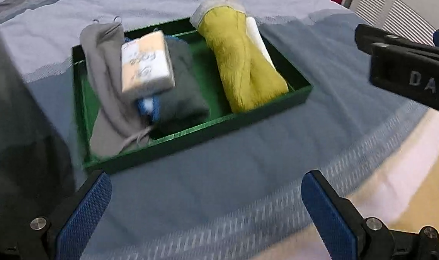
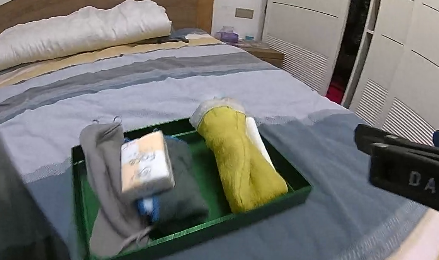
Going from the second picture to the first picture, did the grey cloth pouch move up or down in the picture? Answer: up
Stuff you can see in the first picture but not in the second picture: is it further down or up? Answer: down
